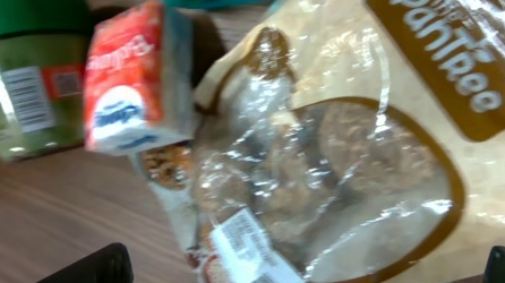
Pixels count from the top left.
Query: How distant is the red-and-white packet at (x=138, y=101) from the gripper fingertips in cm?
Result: roughly 11.9 cm
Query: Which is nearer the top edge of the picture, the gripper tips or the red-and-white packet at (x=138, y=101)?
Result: the red-and-white packet at (x=138, y=101)
